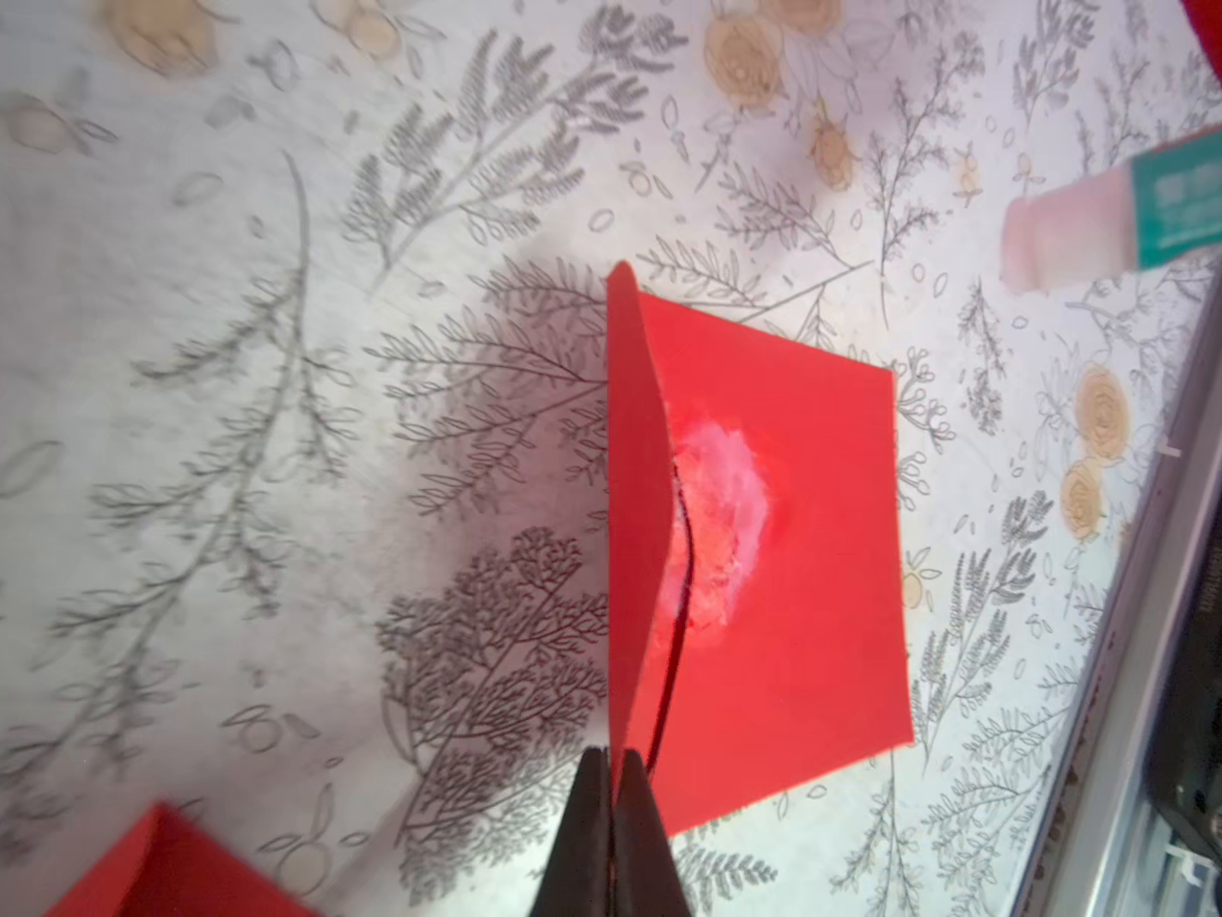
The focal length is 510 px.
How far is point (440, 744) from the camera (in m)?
0.106
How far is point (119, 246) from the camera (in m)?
0.092
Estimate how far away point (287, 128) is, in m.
0.103
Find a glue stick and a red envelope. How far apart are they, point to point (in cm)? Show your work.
Glue stick: pixel (1175, 212), depth ~ 9.2 cm
Red envelope: pixel (758, 651), depth ~ 13.2 cm
Offset across the image ~ 10.8 cm
Depth offset = 13.2 - 9.2 = 4.0 cm
Straight-line distance = sqrt(offset across the image**2 + depth offset**2) = sqrt(10.8**2 + 4.0**2) = 11.5 cm
